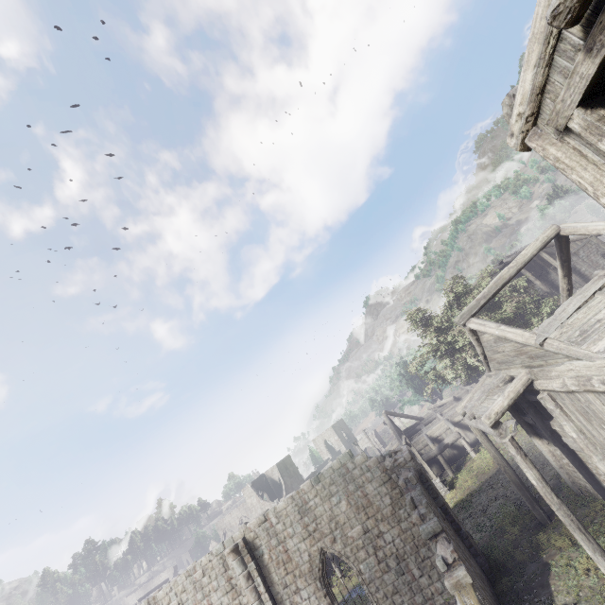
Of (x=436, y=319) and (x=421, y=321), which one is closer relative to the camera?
(x=436, y=319)

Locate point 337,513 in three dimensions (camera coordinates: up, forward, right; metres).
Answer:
(-10.54, 15.09, 1.77)

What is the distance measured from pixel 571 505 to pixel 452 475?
39.6ft

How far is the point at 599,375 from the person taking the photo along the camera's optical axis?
7.30 meters

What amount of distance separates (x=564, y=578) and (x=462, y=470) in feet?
43.6

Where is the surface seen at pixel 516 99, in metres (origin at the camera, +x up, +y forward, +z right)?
(2.76, 4.11, 2.91)

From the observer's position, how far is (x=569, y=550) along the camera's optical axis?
11.2 m

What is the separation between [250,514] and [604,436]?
50.7 m

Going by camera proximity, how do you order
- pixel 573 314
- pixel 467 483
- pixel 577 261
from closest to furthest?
pixel 573 314 → pixel 467 483 → pixel 577 261

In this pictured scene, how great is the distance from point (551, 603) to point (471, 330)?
918cm

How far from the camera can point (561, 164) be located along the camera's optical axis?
4.11 meters

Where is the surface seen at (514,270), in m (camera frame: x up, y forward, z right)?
(1.20, 11.45, 8.04)

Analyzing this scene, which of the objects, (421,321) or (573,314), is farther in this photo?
(421,321)

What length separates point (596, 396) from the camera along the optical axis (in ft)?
26.2

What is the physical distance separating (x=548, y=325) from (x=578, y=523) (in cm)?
646

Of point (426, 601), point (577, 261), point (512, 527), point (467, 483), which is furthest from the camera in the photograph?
point (577, 261)

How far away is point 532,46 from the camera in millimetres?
3514

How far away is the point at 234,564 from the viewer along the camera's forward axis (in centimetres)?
1525

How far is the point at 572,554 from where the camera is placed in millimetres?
11055

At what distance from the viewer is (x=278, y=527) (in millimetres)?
15711

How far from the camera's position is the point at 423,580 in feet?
44.3

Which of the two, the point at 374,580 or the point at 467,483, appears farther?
the point at 467,483

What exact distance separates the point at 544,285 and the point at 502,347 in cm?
2153
